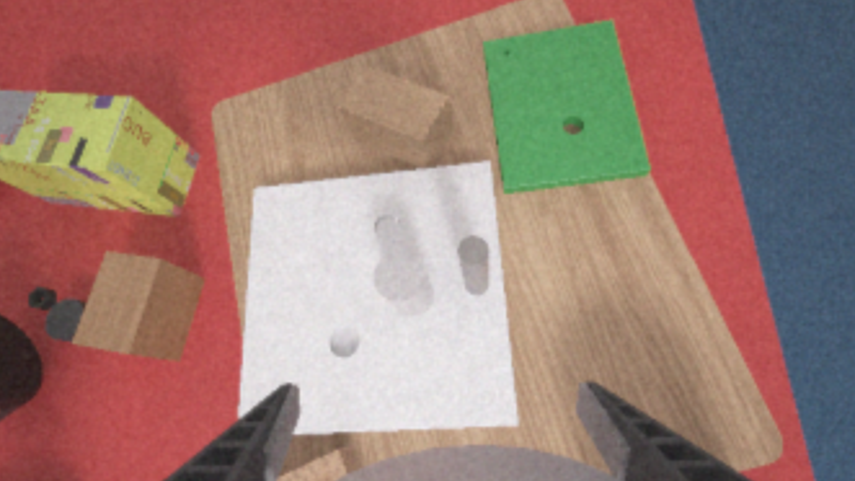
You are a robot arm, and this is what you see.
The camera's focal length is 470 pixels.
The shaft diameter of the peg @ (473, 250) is 16 mm.
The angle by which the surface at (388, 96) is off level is 0°.
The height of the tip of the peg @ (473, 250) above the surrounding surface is 66 mm.
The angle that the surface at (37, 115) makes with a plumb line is 90°.
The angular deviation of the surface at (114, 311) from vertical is 90°.
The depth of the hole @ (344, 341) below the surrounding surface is 8 mm.
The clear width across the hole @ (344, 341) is 20 mm.
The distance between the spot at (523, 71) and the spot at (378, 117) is 117 mm.
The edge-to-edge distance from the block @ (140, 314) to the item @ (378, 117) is 152 mm.
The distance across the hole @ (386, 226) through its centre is 18 mm.
